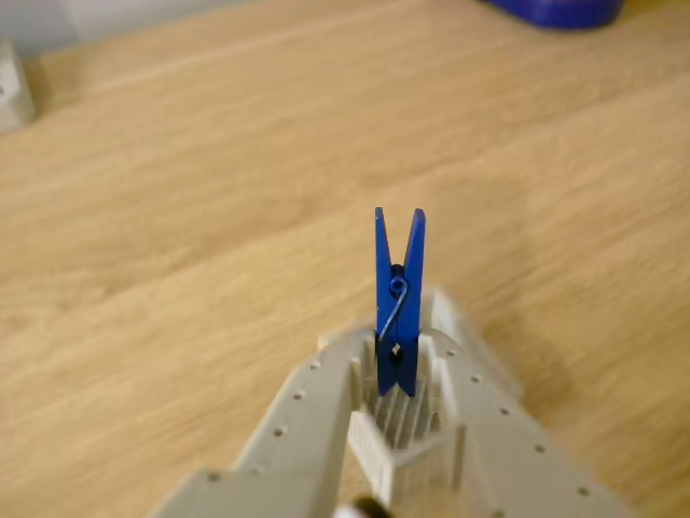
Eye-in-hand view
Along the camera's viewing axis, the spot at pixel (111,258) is 24.8 centimetres out.
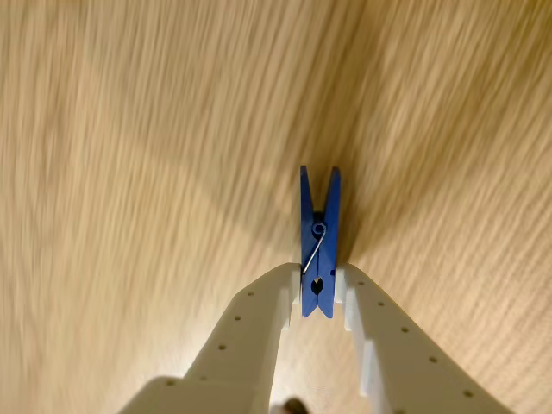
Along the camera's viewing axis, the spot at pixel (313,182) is 12.2 centimetres out.
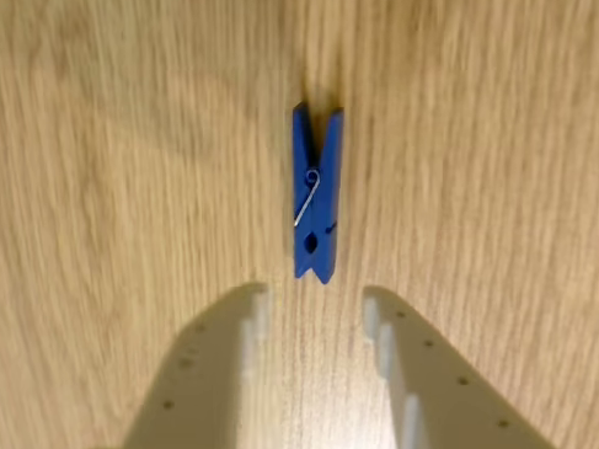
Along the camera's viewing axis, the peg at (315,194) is 15.0 centimetres out.
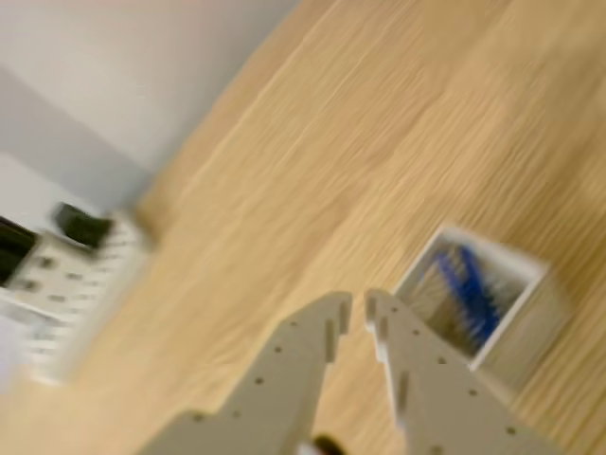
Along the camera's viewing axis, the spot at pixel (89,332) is 38.9 centimetres out.
